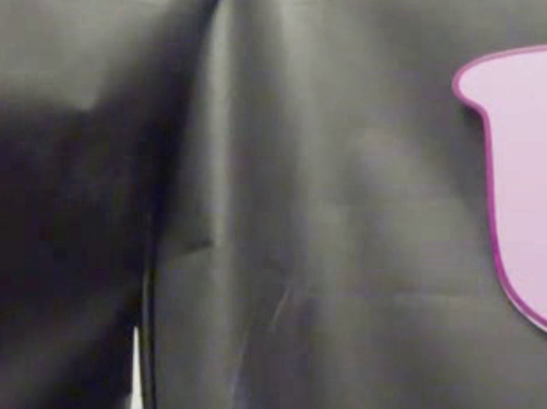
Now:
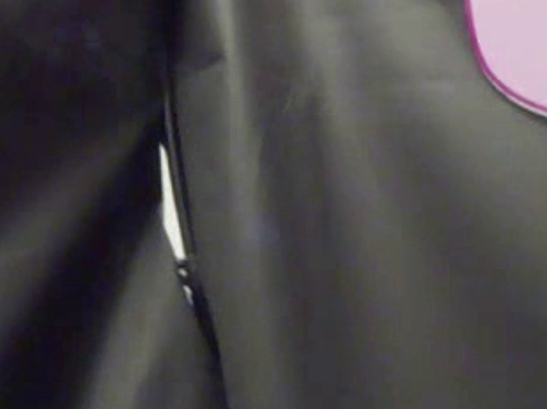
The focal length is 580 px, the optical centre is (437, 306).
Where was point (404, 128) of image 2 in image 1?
[407, 343]
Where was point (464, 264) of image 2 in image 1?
out of view
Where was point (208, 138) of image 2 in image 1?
[185, 339]
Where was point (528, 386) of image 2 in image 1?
out of view
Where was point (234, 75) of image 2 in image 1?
[222, 265]
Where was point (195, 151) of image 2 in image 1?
[170, 351]
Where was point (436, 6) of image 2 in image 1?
[455, 200]
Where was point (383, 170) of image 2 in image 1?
[379, 391]
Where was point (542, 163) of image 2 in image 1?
out of view
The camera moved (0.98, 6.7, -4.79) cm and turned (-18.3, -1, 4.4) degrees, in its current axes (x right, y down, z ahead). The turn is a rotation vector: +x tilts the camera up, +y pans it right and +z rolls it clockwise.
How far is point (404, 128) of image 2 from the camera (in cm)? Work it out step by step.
Same point in image 1: (407, 343)
Lens distortion: too large to triangulate
Depth by eye ≈ 45.3 cm
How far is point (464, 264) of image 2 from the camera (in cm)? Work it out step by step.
Same point in image 1: out of view, so can't triangulate
Depth by eye ≈ 47.1 cm
